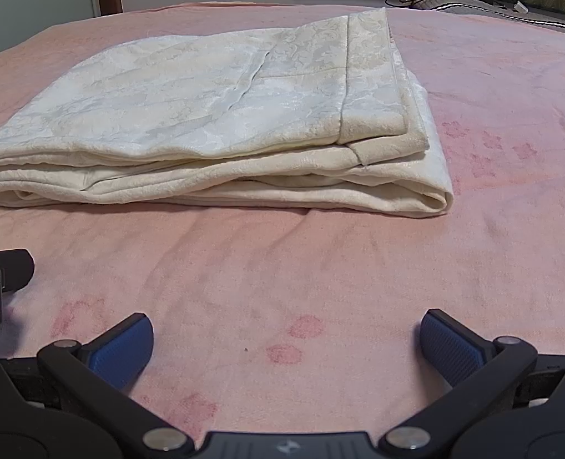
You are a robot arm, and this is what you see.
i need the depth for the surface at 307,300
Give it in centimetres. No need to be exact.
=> 17 cm
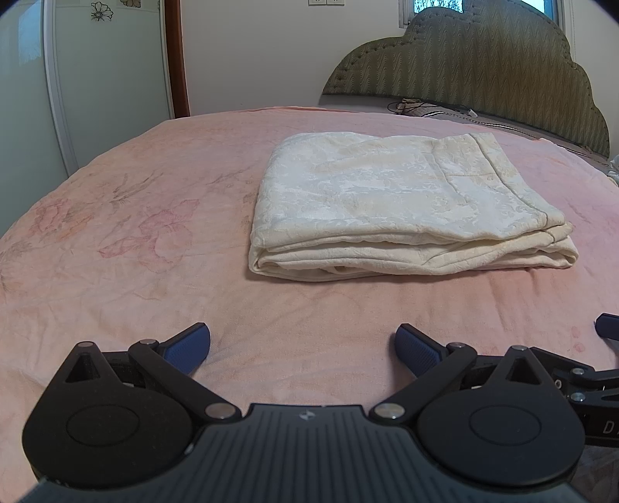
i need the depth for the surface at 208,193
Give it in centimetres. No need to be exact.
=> 28 cm
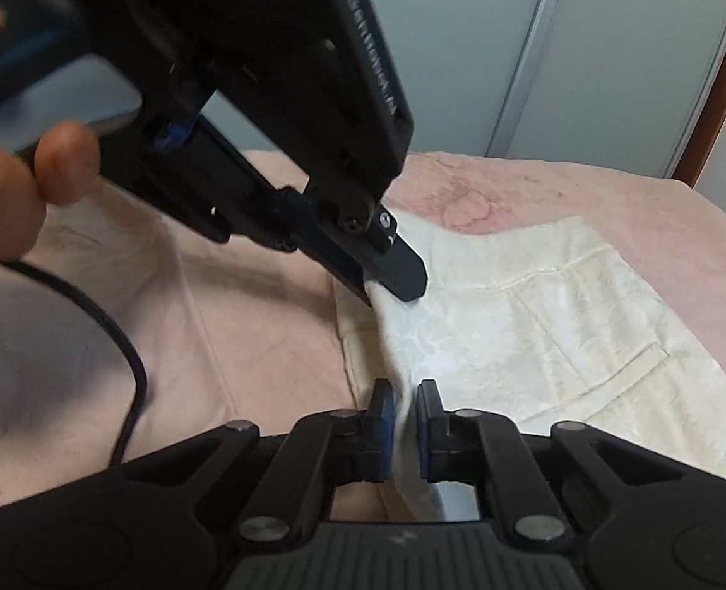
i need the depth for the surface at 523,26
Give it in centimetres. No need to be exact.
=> 73 cm
